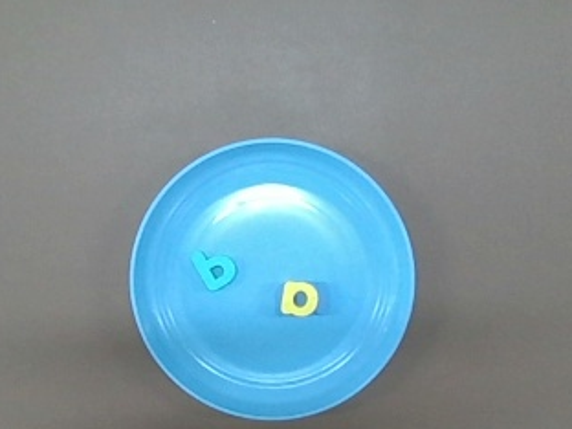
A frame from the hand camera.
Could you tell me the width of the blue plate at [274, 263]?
approx. 19.6 cm
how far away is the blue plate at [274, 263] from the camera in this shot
approx. 51.1 cm
